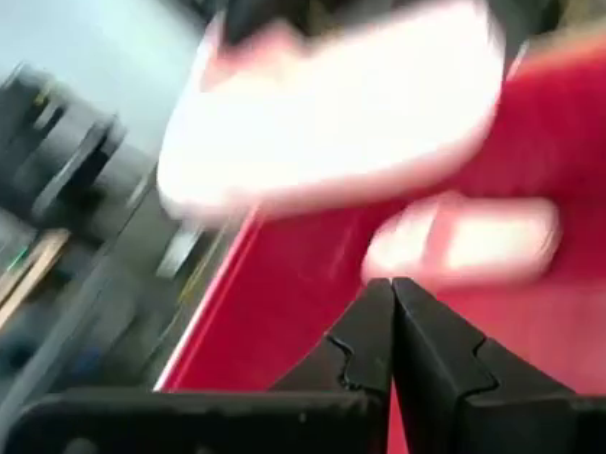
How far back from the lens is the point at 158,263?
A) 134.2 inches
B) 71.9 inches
A)
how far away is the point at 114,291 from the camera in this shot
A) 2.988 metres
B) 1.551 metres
A)
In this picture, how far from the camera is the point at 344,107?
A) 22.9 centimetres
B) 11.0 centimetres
A)
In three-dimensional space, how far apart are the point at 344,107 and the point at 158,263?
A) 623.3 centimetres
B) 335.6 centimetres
B)
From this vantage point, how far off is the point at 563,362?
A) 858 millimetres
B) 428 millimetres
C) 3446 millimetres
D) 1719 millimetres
B)
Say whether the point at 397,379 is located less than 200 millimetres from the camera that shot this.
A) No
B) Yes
B)
